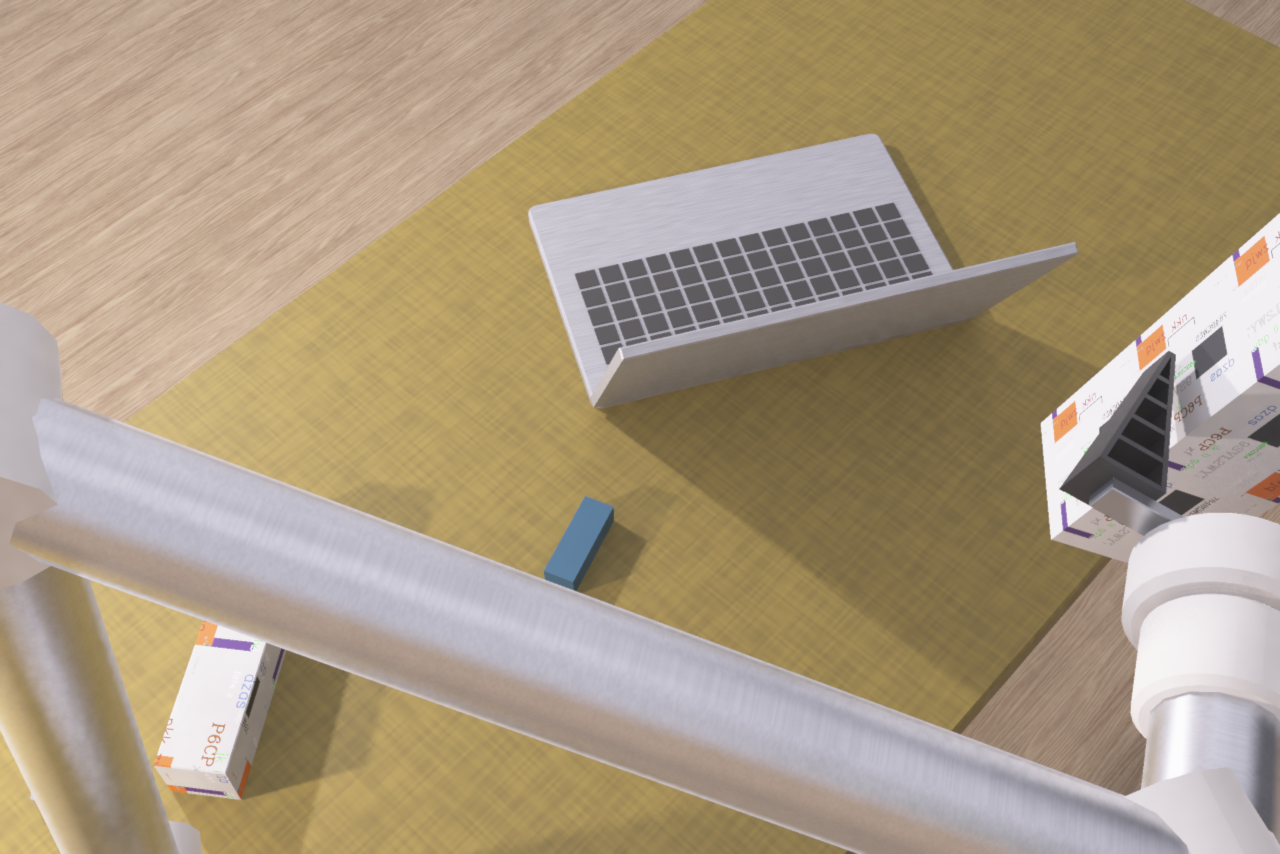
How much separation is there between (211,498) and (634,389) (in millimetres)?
602

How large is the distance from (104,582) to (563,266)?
72.1 cm

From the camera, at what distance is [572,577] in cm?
97.7

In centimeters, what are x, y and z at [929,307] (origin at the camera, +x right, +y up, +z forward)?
(19.6, 8.1, 100.5)

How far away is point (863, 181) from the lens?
1196 mm

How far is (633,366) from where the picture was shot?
925 mm

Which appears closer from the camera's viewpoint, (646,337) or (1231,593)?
(1231,593)

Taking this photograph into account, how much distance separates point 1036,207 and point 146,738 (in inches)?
30.60

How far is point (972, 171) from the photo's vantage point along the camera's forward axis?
47.94 inches

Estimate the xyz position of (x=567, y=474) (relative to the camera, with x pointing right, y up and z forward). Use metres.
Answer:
(-0.051, -0.034, 1.047)

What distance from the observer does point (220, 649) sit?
3.029 ft

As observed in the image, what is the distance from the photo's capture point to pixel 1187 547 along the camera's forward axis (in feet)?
1.877

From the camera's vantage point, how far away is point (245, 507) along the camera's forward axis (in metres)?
0.447

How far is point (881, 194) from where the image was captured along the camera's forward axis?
1.187 metres

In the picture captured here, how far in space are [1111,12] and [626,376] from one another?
2.182 ft

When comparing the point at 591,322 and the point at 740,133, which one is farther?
the point at 740,133

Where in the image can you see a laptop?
(755,266)

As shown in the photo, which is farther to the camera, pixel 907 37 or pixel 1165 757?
pixel 907 37
